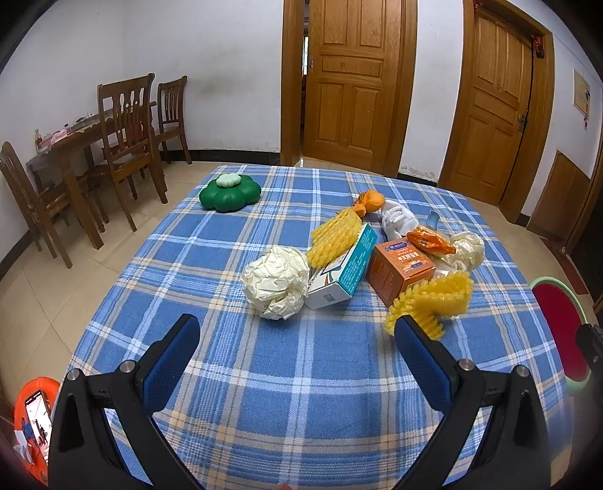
Guess how far the orange box at <400, 266> is from the lens. Approx. 19 cm.
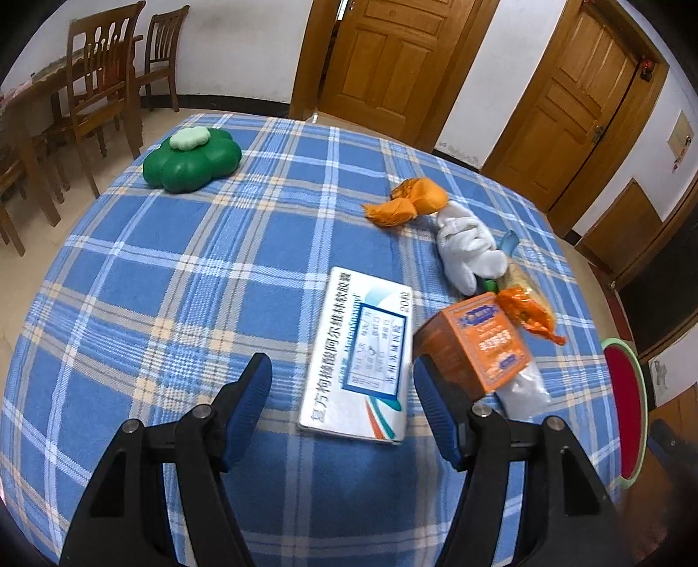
Guess how far pixel <516, 148> is from the lens. Approx. 147 cm.
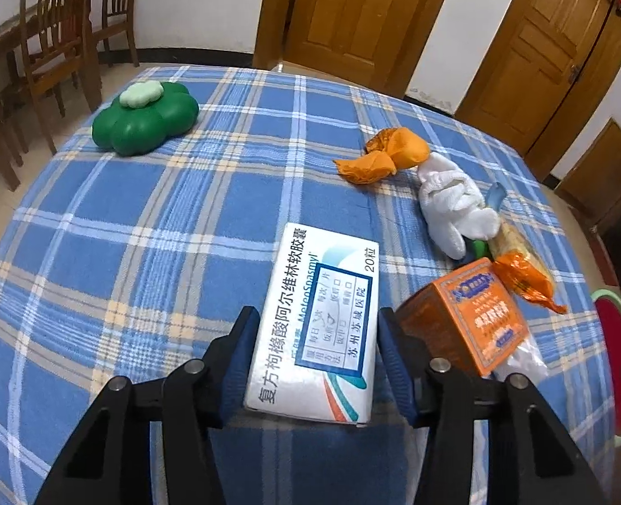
Guess how far pixel <277, 177> is from the lens. Approx. 18 cm.
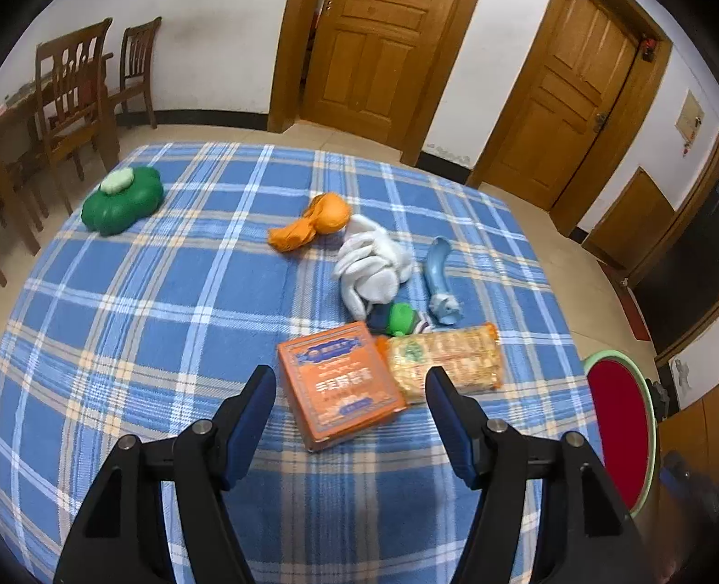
Guess how far the small green ball at <402, 317> is from the lens. Approx. 18 cm.
